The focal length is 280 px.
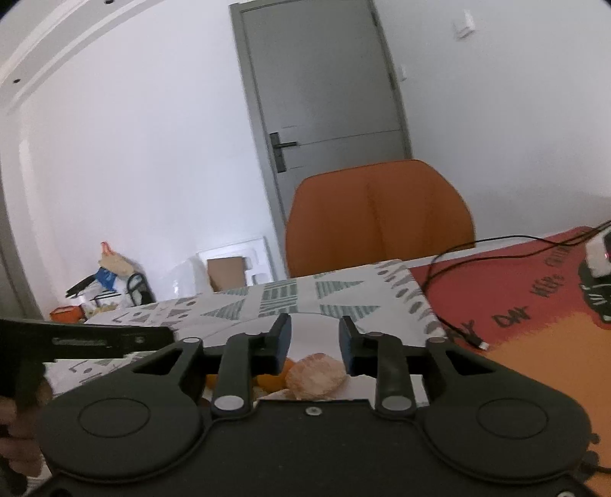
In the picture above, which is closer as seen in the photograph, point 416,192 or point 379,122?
point 416,192

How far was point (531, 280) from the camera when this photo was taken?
0.988ft

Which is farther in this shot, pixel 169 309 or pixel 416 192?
pixel 416 192

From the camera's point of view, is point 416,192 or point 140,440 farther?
point 416,192

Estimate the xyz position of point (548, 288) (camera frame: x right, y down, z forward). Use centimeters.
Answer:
(29.8, 4.3, 27.2)

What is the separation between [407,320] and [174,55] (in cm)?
195.7

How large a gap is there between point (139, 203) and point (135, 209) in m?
0.046

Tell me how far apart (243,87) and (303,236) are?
50.82 inches

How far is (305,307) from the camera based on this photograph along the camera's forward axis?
35.8 cm

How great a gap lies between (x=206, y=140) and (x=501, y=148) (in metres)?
1.469

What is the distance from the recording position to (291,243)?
585 mm

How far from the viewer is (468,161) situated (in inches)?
37.08

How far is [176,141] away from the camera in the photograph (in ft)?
4.811

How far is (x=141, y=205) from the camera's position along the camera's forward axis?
1554mm

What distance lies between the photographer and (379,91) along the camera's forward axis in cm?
140.4

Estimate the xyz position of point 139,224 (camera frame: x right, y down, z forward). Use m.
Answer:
(-1.135, -0.193, 1.581)

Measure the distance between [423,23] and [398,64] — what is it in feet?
1.411

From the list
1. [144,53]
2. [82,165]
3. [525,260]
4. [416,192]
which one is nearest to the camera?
[525,260]

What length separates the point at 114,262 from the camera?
1548mm

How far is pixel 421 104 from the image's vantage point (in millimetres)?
1186

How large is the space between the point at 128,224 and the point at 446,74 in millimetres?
1950

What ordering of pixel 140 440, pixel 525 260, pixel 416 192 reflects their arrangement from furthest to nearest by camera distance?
pixel 416 192
pixel 525 260
pixel 140 440

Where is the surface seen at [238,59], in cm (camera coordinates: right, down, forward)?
(-45.3, -114.9, 135.4)
